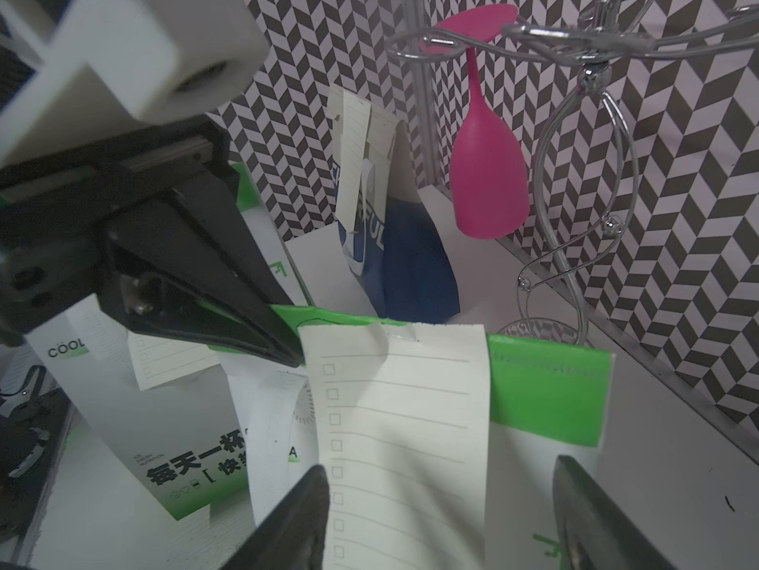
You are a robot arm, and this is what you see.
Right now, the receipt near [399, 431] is 0.023 m from the gripper tips.
